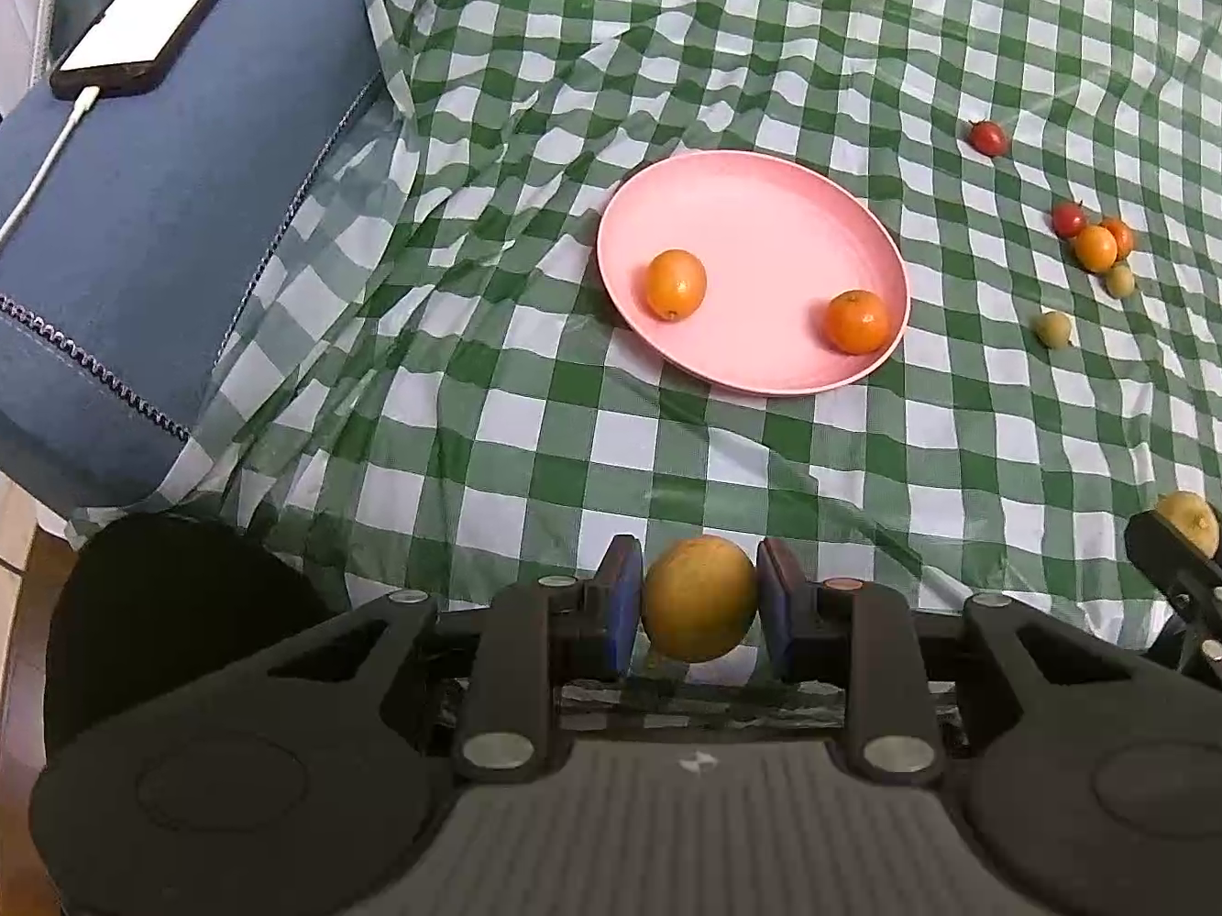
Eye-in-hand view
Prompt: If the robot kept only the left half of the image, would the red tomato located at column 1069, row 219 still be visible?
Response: no

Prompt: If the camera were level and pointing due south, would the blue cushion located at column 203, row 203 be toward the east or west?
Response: east

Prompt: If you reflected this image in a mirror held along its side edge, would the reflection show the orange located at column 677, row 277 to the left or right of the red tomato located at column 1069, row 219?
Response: right

